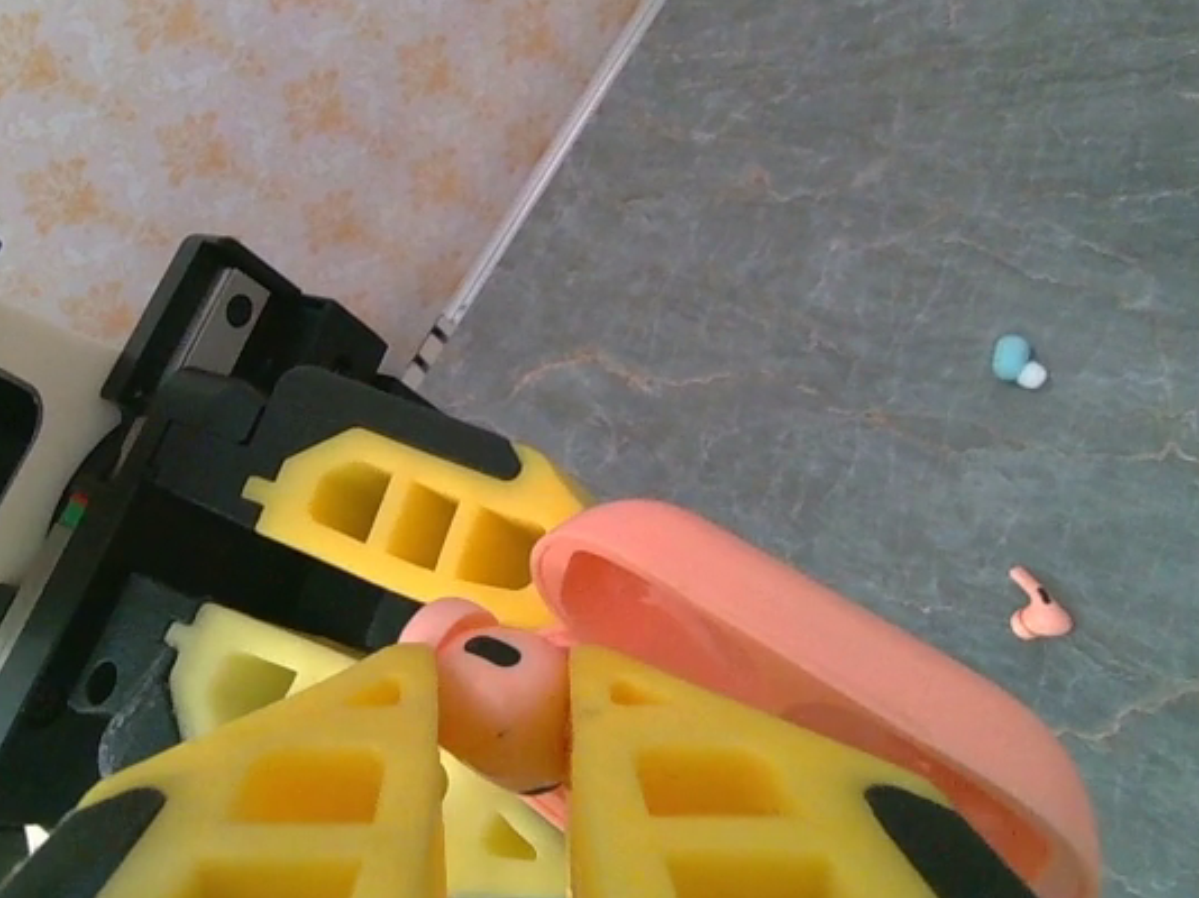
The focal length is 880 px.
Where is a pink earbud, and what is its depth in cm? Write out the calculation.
Position in the image: (506, 692)
Opposite edges: (458, 757), (522, 629)
Apparent size = sqrt((522 - 458)^2 + (757 - 629)^2) = 143 px
Actual size: about 1.4 cm
Distance = focal length * actual size / apparent size = 880 * 1.4 / 143 = 8.6 cm
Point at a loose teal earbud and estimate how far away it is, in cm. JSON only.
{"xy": [1016, 362], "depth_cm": 40.4}
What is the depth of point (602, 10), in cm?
74.5
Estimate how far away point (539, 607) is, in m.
0.116
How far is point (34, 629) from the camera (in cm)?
12.9
